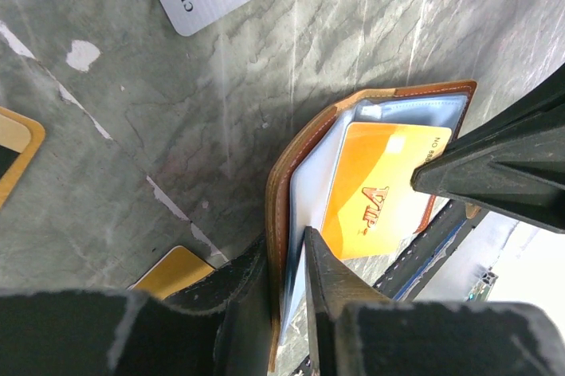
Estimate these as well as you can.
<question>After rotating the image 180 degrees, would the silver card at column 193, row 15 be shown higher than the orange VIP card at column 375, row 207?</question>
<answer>no</answer>
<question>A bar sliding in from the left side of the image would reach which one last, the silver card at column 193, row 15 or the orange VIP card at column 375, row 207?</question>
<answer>the orange VIP card</answer>
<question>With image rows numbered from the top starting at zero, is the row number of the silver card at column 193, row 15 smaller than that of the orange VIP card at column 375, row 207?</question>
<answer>yes</answer>
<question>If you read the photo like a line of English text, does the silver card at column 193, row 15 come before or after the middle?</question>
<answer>before</answer>
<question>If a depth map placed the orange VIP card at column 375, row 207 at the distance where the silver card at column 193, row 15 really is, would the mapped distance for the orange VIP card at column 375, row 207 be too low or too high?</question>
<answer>too low</answer>
